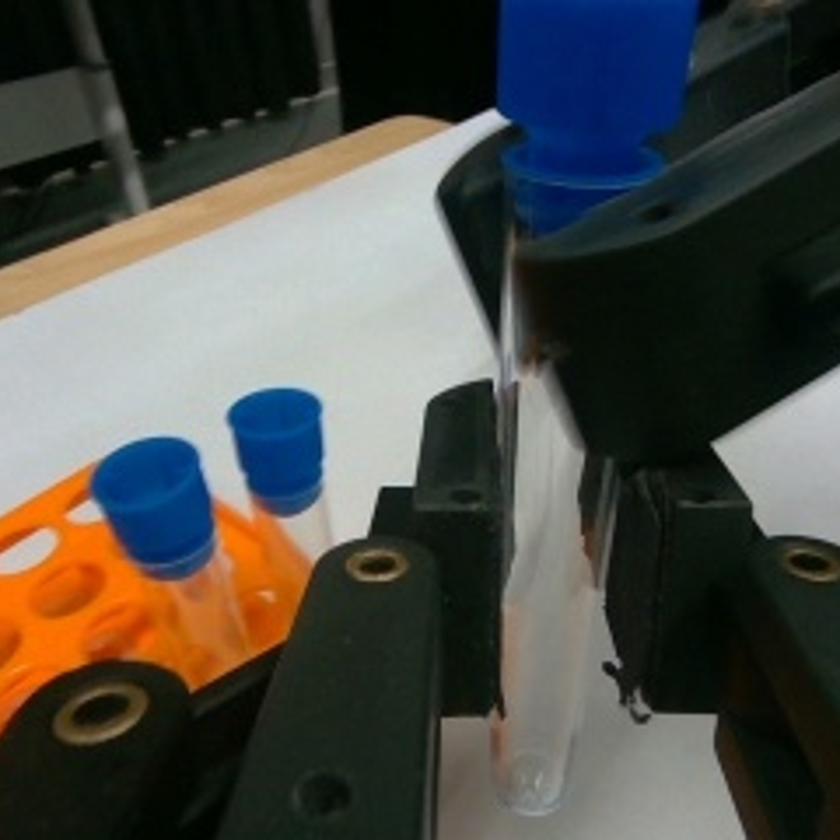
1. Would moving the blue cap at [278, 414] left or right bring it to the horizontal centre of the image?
right
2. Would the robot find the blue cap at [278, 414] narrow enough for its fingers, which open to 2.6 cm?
yes
